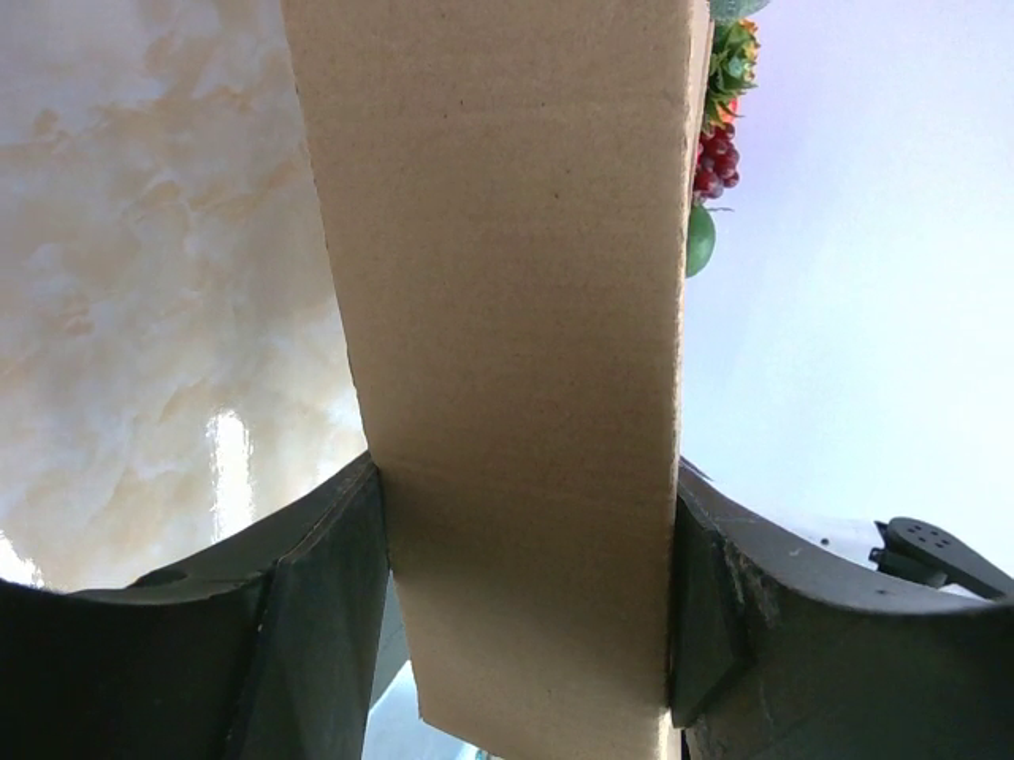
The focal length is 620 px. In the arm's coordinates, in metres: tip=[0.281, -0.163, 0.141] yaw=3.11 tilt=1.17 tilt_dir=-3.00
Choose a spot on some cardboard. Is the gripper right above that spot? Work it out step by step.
Cardboard: at (501, 146)
Spot straight below the gripper: (136, 338)
Error right in the picture ≈ -0.010 m (measured in the arm's xy plane; from this camera angle, the point appears right of the landing spot)
Error up in the picture ≈ 0.079 m
Picture right, in the arm's axes = (cos(yaw), sin(yaw)) = (cos(3.11), sin(3.11)) = (-1.000, 0.032)
Picture up, in the arm's axes = (-sin(yaw), cos(yaw)) = (-0.032, -1.000)
Move = error right · picture right + error up · picture up = -0.010 · (-1.000, 0.032) + 0.079 · (-0.032, -1.000) = (0.007, -0.079) m
New position = tip + move = (0.281, -0.163) + (0.007, -0.079) = (0.288, -0.242) m
Distance to move = √(0.007² + (-0.079)²) = 0.079 m
Lined up (within 0.02 m)? 0.079 ≥ 0.02, so no
